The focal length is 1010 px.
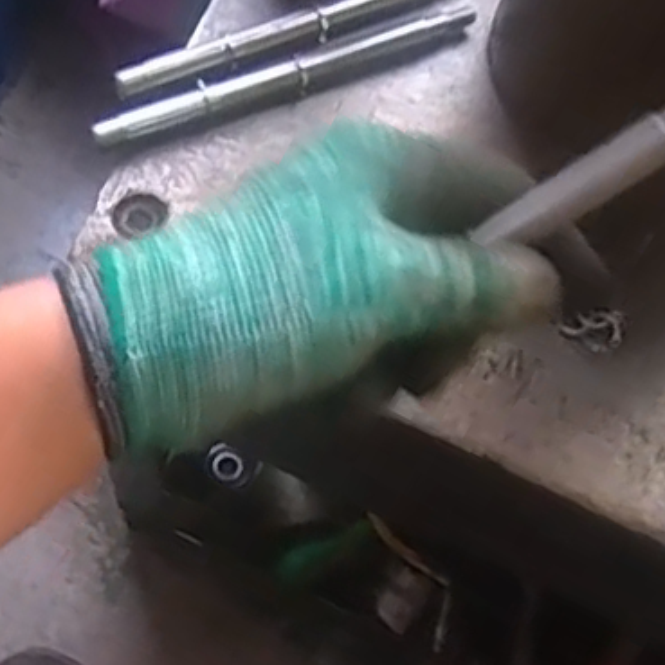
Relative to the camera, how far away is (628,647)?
0.74 metres

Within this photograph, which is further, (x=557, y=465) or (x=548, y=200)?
(x=557, y=465)

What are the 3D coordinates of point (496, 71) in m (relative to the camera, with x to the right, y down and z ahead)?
(0.065, -0.104, 0.458)

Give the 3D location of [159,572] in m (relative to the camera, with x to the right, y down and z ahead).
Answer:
(-0.141, 0.195, 0.803)

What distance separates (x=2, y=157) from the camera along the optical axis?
3.004 ft

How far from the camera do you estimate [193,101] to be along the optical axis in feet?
1.39

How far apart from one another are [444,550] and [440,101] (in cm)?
42.1

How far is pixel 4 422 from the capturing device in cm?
27.1

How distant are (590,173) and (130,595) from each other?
58.7 cm

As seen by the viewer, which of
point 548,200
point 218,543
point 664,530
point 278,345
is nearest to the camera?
point 278,345

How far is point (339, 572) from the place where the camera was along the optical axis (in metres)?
0.78

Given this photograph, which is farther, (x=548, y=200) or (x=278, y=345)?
(x=548, y=200)

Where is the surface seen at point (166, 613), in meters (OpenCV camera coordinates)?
(-0.133, 0.226, 0.786)

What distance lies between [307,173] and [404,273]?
0.128ft

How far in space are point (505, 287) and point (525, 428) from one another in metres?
0.12

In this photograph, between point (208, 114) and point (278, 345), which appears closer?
point (278, 345)

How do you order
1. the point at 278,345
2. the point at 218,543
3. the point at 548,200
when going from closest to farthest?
the point at 278,345 → the point at 548,200 → the point at 218,543

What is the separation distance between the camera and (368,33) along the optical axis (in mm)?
452

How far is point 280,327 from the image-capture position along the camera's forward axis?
272mm

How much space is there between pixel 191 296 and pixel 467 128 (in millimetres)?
214

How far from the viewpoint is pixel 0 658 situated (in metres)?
0.74

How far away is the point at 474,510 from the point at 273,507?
0.15m

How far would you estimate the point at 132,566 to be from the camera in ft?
2.63
